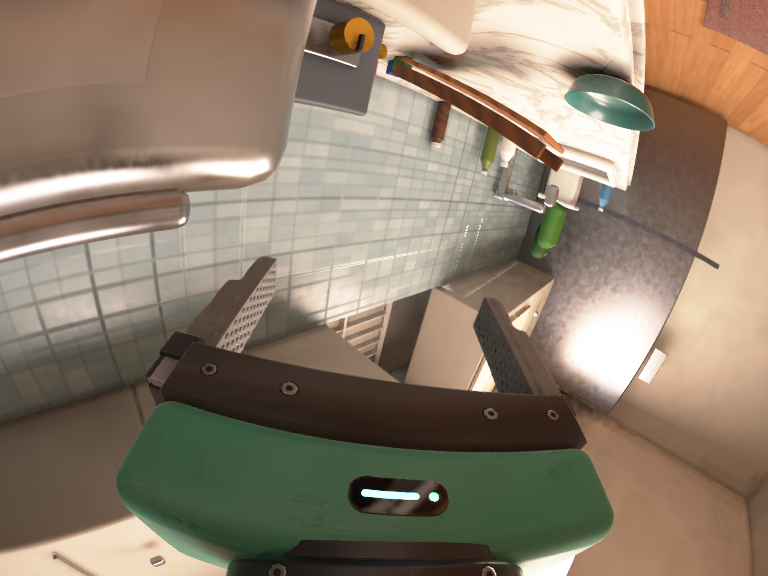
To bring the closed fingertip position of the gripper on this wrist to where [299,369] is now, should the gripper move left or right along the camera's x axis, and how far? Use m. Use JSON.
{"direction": "left", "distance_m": 0.019}

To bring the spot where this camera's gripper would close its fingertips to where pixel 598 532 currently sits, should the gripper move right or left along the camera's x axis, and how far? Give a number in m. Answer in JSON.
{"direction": "right", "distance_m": 0.050}

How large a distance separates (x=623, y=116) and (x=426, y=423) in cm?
63.9

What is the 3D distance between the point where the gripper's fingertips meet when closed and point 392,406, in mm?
97

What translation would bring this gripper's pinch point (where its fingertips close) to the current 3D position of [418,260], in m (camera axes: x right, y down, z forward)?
(0.157, -0.126, 1.237)

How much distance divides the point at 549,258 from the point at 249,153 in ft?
8.585

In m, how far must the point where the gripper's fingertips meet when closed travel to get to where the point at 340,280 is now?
0.939

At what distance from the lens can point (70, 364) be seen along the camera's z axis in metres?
0.481

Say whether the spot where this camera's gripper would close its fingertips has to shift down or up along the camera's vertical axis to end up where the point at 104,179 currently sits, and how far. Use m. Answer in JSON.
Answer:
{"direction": "up", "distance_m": 0.045}

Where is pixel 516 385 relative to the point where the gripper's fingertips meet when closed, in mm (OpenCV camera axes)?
(55, 36, -50)

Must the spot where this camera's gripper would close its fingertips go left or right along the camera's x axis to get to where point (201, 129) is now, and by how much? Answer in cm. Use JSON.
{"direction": "left", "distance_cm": 7.2}

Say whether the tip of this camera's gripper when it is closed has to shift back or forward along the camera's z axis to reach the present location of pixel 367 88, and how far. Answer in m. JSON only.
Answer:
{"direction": "forward", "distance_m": 0.273}

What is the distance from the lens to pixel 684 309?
67.67 inches

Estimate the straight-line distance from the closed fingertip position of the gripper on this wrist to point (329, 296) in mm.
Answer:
940

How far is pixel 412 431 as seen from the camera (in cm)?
6.5

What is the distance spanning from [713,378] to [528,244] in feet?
7.033

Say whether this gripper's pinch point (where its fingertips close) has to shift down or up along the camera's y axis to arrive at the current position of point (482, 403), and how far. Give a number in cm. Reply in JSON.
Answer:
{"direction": "down", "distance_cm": 2.7}

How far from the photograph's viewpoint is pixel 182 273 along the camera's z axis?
0.660m

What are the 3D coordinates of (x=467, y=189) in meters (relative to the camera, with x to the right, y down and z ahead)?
(0.408, -0.481, 1.452)

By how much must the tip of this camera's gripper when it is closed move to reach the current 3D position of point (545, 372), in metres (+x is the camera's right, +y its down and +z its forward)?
(0.068, 0.031, -0.051)
